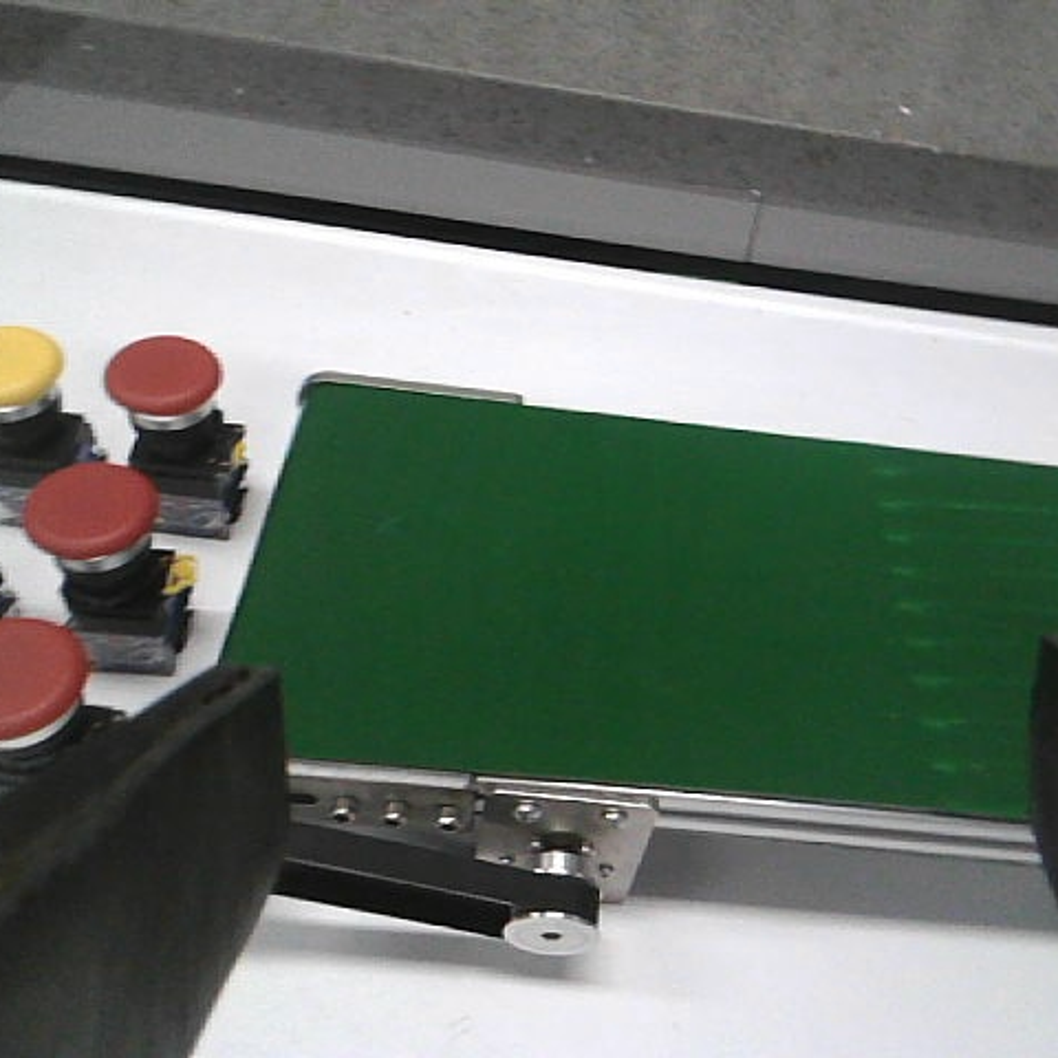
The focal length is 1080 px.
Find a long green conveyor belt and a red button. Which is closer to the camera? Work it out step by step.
Long green conveyor belt: at (494, 589), depth: about 34.2 cm
Red button: at (20, 666), depth: about 29.6 cm
Depths: 29.6 < 34.2
Closer to the camera: red button
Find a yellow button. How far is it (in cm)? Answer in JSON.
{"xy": [1, 364], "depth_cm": 36.6}
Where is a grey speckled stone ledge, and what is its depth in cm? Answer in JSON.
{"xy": [84, 89], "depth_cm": 51.9}
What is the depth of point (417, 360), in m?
0.507
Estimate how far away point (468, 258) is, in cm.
56.5
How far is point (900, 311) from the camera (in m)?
0.590
